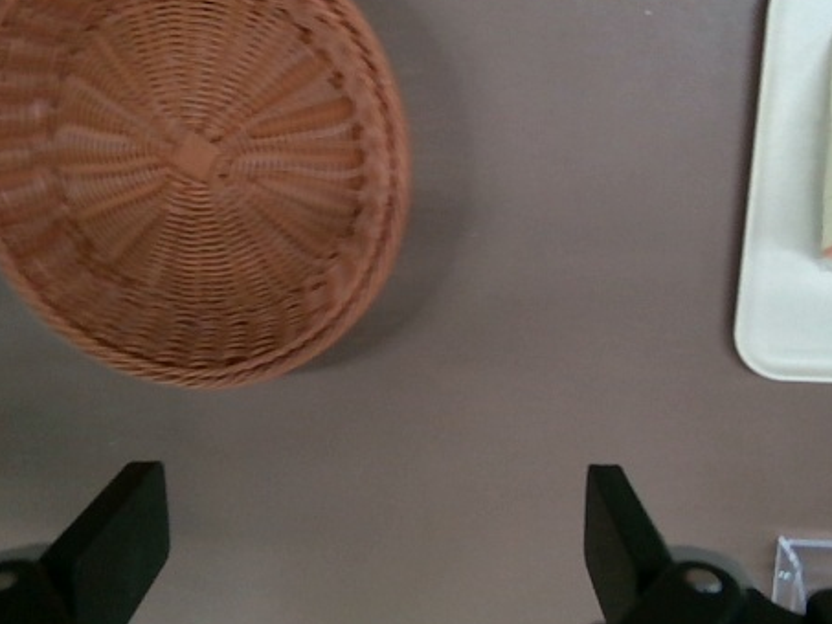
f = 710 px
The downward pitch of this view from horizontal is 69 degrees.
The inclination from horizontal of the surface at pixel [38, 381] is 0 degrees.
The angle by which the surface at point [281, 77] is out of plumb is 89 degrees.
